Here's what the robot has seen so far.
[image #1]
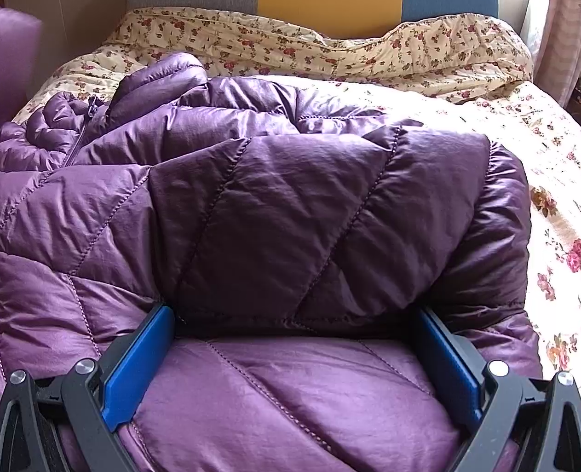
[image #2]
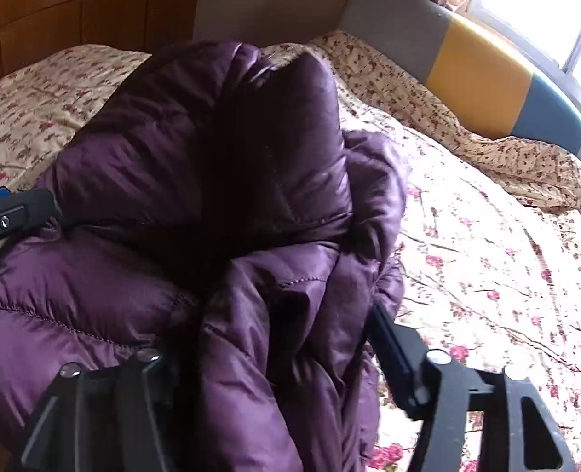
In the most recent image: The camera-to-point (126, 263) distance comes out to 118mm.
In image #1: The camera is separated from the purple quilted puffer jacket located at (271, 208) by 87mm.
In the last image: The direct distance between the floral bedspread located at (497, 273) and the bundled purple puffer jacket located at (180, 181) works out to 392mm.
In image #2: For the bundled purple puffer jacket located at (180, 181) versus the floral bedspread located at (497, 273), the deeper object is the floral bedspread.
